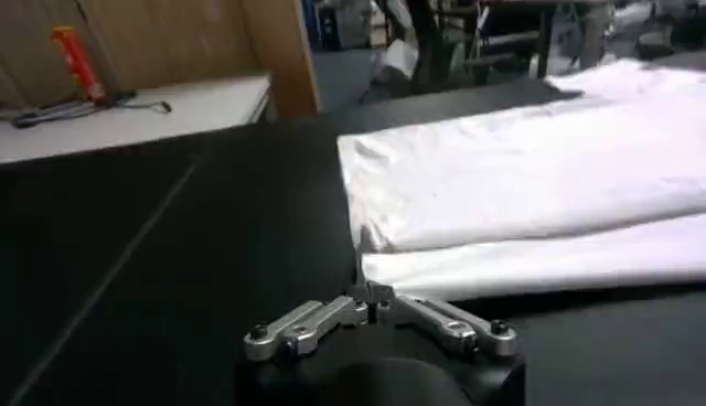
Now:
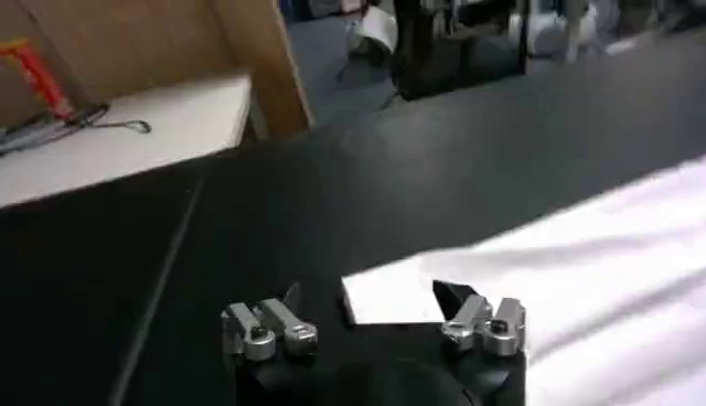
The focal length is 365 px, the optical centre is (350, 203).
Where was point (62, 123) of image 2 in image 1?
[92, 103]
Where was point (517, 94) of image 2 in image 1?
[514, 95]
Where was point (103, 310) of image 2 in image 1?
[100, 236]
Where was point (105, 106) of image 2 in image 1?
[132, 94]
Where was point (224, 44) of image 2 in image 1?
[250, 49]
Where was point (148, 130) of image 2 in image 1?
[169, 111]
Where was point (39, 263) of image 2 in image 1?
[50, 201]
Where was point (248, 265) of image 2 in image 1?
[240, 209]
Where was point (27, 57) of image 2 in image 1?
[70, 42]
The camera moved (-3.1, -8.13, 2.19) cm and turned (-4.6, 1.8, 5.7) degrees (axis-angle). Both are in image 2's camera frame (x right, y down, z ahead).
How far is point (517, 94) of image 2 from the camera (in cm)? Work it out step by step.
Same point in image 1: (514, 95)
Lens distortion: small
With the camera's turn undone = (514, 95) rotated by (4.6, -1.8, -5.7) degrees = (492, 48)
Shift in y = 48 - 94 = -46 px
Pixels from centre = 48 - 203 = -155 px
Depth = (focal length * move down - pixels from centre * move ahead) / shift = (365 * (-8.13) - (-155) * 2.19) / (-46) = (-2967.45 - (-339.45)) / (-46) = -2628 / (-46) = 57.1 cm
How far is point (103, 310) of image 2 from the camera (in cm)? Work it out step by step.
Same point in image 1: (100, 236)
Lens distortion: small
With the camera's turn undone = (100, 236) rotated by (4.6, -1.8, -5.7) degrees = (88, 233)
Shift in y = 233 - 310 = -77 px
Pixels from centre = 233 - 203 = 30 px
Depth = (focal length * move down - pixels from centre * move ahead) / shift = (365 * (-8.13) - 30 * 2.19) / (-77) = (-2967.45 - 65.7) / (-77) = -3033.15 / (-77) = 39.4 cm
